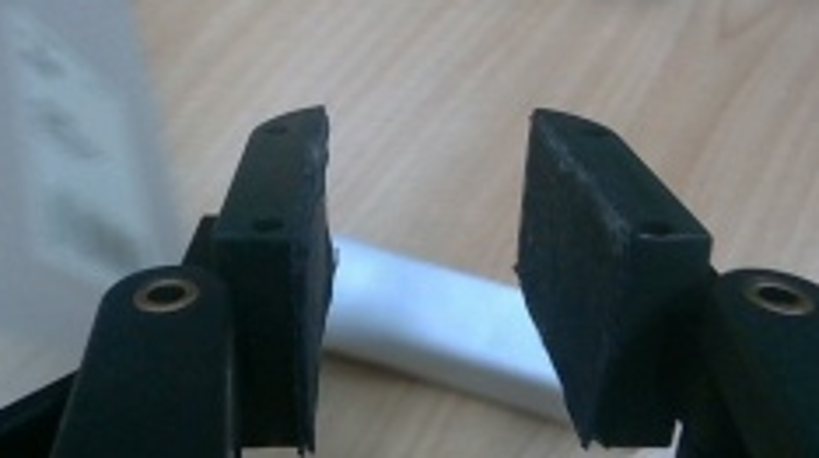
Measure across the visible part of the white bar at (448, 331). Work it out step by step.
Real size ≈ 2.5 cm
Endpoints: (432, 384), (467, 274)
Size in pixels = √((467 − 432)² + (384 − 274)²) = 115 px
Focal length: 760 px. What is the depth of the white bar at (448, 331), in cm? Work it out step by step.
Depth = focal length × real size ÷ size in pixels = 760 × 2.5 ÷ 115 = 16.5 cm
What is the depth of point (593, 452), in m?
0.158
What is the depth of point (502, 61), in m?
0.221
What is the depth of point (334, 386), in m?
0.166
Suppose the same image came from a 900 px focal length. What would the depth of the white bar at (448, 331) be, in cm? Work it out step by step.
Depth = focal length × real size ÷ size in pixels = 900 × 2.5 ÷ 115 = 19.6 cm
